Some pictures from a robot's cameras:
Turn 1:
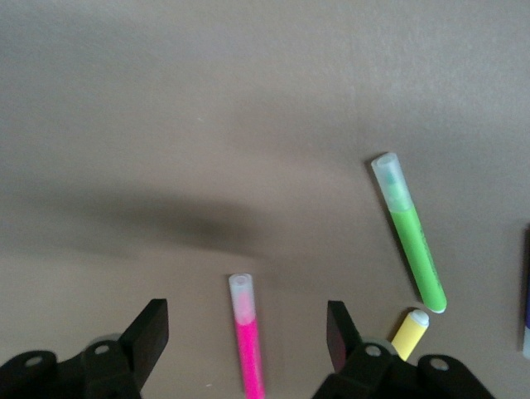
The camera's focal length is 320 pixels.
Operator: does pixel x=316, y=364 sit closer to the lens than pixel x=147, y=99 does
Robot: no
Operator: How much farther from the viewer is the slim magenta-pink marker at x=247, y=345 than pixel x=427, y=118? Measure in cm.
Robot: approximately 5.7 cm
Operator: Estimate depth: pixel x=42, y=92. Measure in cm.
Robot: approximately 17.2 cm
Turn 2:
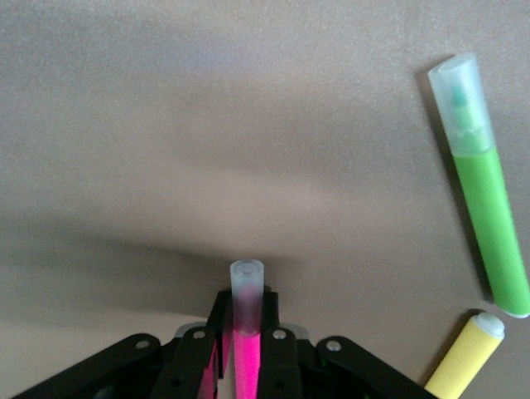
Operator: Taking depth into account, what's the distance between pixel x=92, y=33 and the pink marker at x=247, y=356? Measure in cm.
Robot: approximately 15.1 cm
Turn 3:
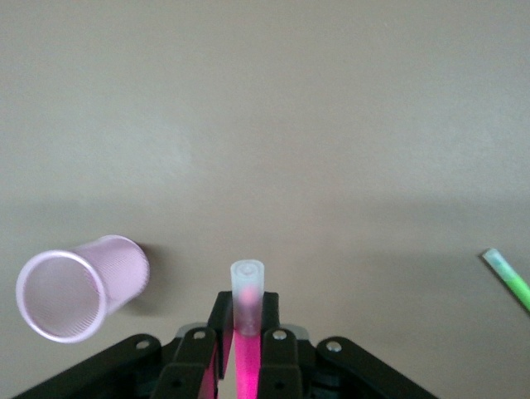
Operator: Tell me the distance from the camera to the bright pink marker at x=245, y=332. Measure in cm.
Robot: approximately 15.2 cm
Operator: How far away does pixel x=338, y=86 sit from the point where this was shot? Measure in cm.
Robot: approximately 35.9 cm
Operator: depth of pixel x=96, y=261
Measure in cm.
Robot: approximately 31.1 cm
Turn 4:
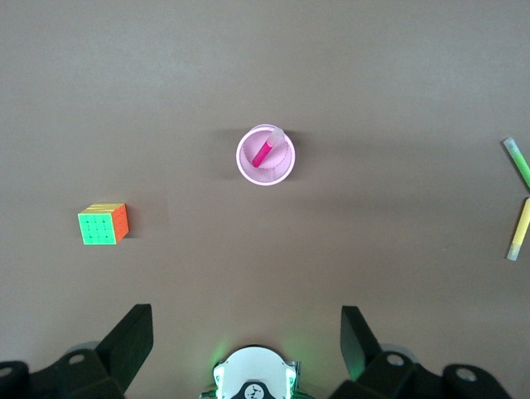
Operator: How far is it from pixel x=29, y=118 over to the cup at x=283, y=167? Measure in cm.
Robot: approximately 45.9 cm
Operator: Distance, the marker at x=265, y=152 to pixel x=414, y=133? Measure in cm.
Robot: approximately 27.6 cm
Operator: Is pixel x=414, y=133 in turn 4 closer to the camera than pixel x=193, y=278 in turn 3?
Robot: no
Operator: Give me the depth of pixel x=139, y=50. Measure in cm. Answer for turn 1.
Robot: approximately 16.7 cm
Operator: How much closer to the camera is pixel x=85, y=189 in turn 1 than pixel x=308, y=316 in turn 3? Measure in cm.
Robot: 19.0 cm
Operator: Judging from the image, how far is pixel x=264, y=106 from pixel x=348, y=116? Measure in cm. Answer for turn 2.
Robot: approximately 3.3 cm
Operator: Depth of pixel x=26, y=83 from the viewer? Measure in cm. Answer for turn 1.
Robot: approximately 17.0 cm
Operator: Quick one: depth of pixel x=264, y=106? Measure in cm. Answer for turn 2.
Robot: approximately 12.3 cm
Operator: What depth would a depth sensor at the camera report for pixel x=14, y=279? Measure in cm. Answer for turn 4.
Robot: approximately 66.4 cm
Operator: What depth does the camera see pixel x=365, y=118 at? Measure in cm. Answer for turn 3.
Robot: approximately 36.0 cm
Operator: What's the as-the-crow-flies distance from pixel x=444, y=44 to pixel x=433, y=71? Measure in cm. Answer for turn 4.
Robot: approximately 4.3 cm
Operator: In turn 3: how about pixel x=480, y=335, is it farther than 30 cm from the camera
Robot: yes
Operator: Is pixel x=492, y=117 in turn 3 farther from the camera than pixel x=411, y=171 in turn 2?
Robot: yes
